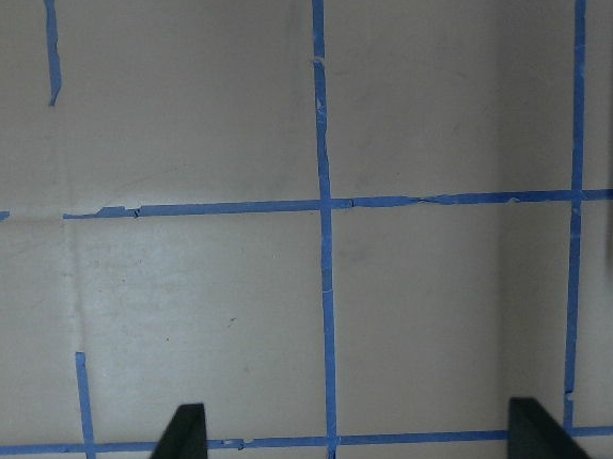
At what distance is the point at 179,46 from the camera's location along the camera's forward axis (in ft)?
1.50

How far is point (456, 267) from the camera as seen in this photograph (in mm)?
478

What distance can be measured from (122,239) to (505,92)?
387 mm

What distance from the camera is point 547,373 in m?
0.49

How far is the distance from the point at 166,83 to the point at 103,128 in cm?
7.3

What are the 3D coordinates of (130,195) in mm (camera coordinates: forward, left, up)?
(477, 167, 32)

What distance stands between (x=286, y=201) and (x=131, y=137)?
0.514ft

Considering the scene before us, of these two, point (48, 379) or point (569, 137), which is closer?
point (569, 137)

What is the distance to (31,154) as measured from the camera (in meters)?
0.47

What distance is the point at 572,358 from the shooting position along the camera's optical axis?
1.593ft

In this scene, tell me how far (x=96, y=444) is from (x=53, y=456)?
47mm

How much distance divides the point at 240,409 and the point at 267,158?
25.2cm

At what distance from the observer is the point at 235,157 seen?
470 mm

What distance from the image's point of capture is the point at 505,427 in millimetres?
496

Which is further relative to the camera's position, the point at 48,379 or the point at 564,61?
the point at 48,379

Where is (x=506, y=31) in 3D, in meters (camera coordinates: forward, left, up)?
(0.449, -0.182, 0.181)

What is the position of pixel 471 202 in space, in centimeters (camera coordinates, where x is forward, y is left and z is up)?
(46.9, -15.7, 2.6)

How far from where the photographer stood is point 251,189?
18.63 inches

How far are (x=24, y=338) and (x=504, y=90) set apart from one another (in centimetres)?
52.2

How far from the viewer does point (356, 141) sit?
0.47 m
